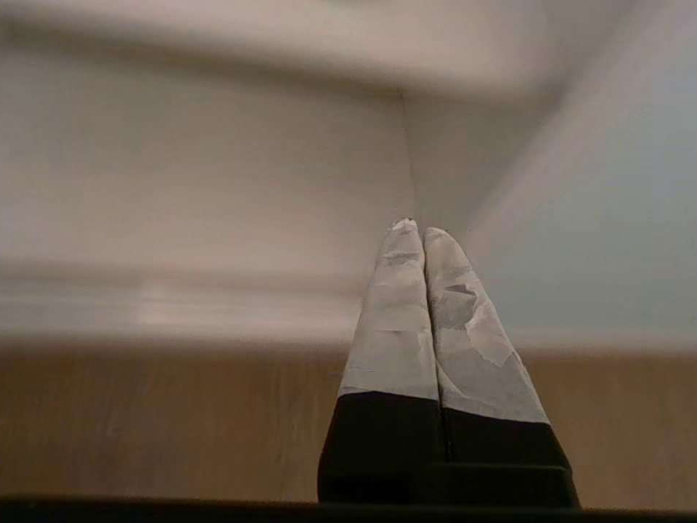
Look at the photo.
closest to lens, pixel [569, 394] or pixel [215, 280]: Pixel [215, 280]
closest to lens, pixel [413, 193] or pixel [17, 245]: Pixel [17, 245]
closest to lens, pixel [303, 162] or pixel [290, 292]: Pixel [290, 292]
range to pixel [250, 393]: 79 centimetres
Euclidean distance pixel [303, 162] to pixel [17, 245]: 51 centimetres
